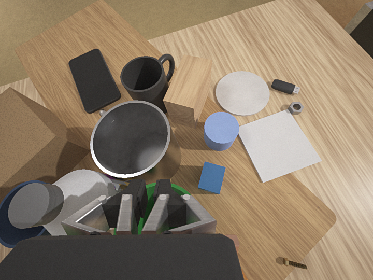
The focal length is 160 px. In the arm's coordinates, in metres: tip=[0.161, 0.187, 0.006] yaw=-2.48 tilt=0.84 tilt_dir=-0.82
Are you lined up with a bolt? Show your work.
Bolt: pixel (293, 264)
Spot straight below the gripper: (169, 192)
Error right in the picture ≈ 0.151 m
Error up in the picture ≈ -0.087 m
Picture right, in the arm's axes = (cos(yaw), sin(yaw)) = (cos(-2.48), sin(-2.48)) = (-0.789, -0.614)
Picture up, in the arm's axes = (-sin(yaw), cos(yaw)) = (0.614, -0.789)
Move = error right × picture right + error up × picture up = 0.151 × (-0.789, -0.614) + (-0.087) × (0.614, -0.789) = (-0.173, -0.024) m
New position = tip + move = (0.161, 0.187) + (-0.173, -0.024) = (-0.012, 0.163) m
Length of the move = √((-0.173)² + (-0.024)²) = 0.175 m
Lined up (within 0.02 m)? 0.175 ≥ 0.02, so no
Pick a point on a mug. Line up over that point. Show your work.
Mug: pixel (136, 142)
Spot straight below the gripper: (169, 192)
Error right in the picture ≈ -0.072 m
Error up in the picture ≈ 0.085 m
Picture right, in the arm's axes = (cos(yaw), sin(yaw)) = (cos(-2.48), sin(-2.48)) = (-0.789, -0.614)
Picture up, in the arm's axes = (-sin(yaw), cos(yaw)) = (0.614, -0.789)
Move = error right × picture right + error up × picture up = -0.072 × (-0.789, -0.614) + 0.085 × (0.614, -0.789) = (0.109, -0.023) m
New position = tip + move = (0.161, 0.187) + (0.109, -0.023) = (0.270, 0.164) m
Length of the move = √(0.109² + (-0.023)²) = 0.111 m
Lined up already (within 0.02 m)? 0.111 ≥ 0.02, so no
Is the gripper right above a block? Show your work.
Block: pixel (212, 178)
Spot straight below the gripper: (169, 192)
Error right in the picture ≈ 0.053 m
Error up in the picture ≈ 0.018 m
Picture right, in the arm's axes = (cos(yaw), sin(yaw)) = (cos(-2.48), sin(-2.48)) = (-0.789, -0.614)
Picture up, in the arm's axes = (-sin(yaw), cos(yaw)) = (0.614, -0.789)
Move = error right × picture right + error up × picture up = 0.053 × (-0.789, -0.614) + 0.018 × (0.614, -0.789) = (-0.031, -0.047) m
New position = tip + move = (0.161, 0.187) + (-0.031, -0.047) = (0.130, 0.140) m
Length of the move = √((-0.031)² + (-0.047)²) = 0.056 m
Lined up (within 0.02 m)? 0.056 ≥ 0.02, so no
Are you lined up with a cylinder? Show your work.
Cylinder: pixel (221, 130)
Spot straight below the gripper: (169, 192)
Error right in the picture ≈ 0.071 m
Error up in the picture ≈ 0.086 m
Picture right, in the arm's axes = (cos(yaw), sin(yaw)) = (cos(-2.48), sin(-2.48)) = (-0.789, -0.614)
Picture up, in the arm's axes = (-sin(yaw), cos(yaw)) = (0.614, -0.789)
Move = error right × picture right + error up × picture up = 0.071 × (-0.789, -0.614) + 0.086 × (0.614, -0.789) = (-0.003, -0.111) m
New position = tip + move = (0.161, 0.187) + (-0.003, -0.111) = (0.158, 0.076) m
Length of the move = √((-0.003)² + (-0.111)²) = 0.111 m
Lined up (within 0.02 m)? 0.111 ≥ 0.02, so no
